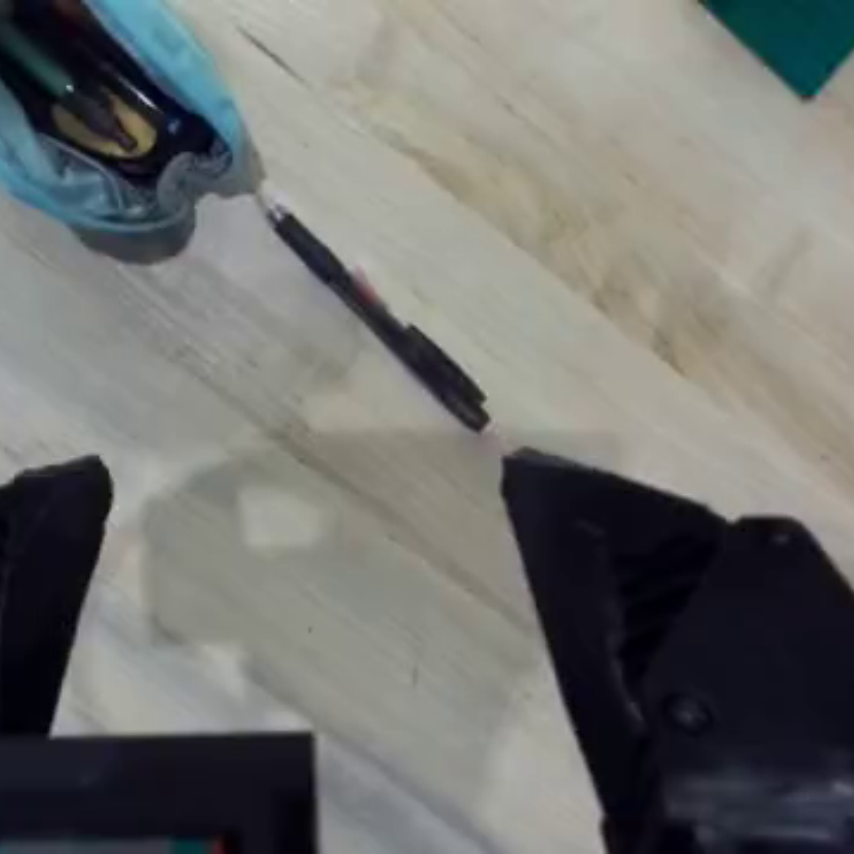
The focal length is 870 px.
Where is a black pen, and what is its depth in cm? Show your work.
Location: (373, 319)
Edge pixels: (261, 196), (487, 422)
Size in the image = √((487 - 261)² + (422 - 196)²) = 320 px
Real size ≈ 14.1 cm
Distance = focal length · real size / size in the image = 870 · 14.1 / 320 = 38.3 cm
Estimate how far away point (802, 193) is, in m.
0.394
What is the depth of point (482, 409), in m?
0.382
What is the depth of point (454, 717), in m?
0.387
